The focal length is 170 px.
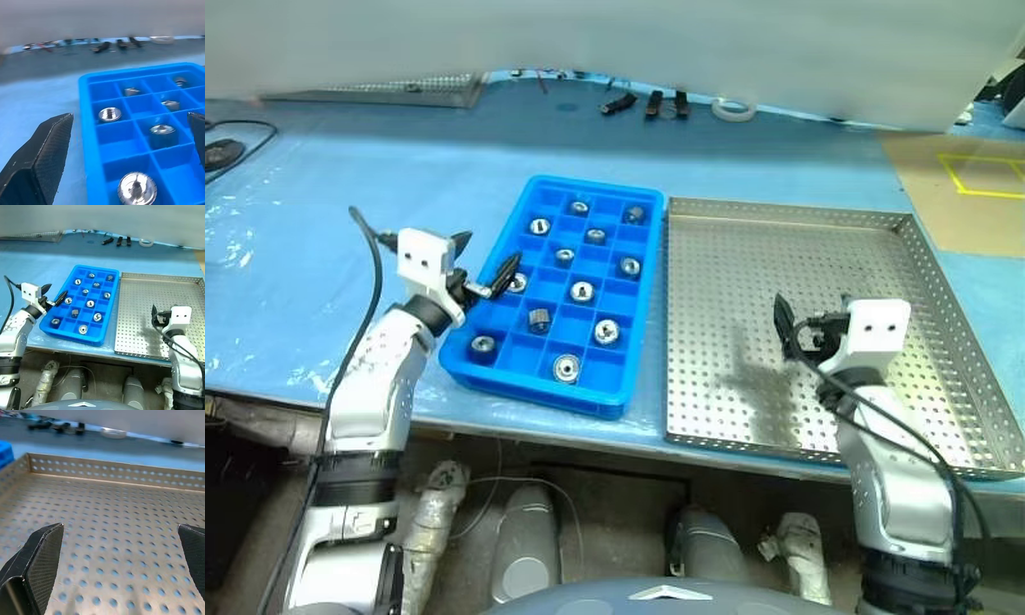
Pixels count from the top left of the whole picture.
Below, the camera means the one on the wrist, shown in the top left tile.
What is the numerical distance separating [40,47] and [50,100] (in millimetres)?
419

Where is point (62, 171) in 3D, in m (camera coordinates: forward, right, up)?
(0.084, -0.020, -0.034)

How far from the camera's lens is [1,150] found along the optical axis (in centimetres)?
25.5

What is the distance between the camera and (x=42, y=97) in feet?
1.252

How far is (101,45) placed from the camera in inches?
25.74

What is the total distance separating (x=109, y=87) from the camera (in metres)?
0.309

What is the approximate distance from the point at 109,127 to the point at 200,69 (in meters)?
0.211

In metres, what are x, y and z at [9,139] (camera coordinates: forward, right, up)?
(0.274, -0.147, -0.059)

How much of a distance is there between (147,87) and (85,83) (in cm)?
11.1

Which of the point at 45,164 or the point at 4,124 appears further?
the point at 4,124

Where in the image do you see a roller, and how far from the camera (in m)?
[137,188], 0.156 m

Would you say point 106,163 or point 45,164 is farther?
point 106,163

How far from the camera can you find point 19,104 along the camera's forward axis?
36.5cm

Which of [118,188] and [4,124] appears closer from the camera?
[118,188]

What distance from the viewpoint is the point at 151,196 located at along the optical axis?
0.491 ft

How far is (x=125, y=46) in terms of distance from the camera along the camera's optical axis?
2.166 feet

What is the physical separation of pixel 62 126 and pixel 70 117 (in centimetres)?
1.3

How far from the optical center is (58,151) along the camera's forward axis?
0.080 m
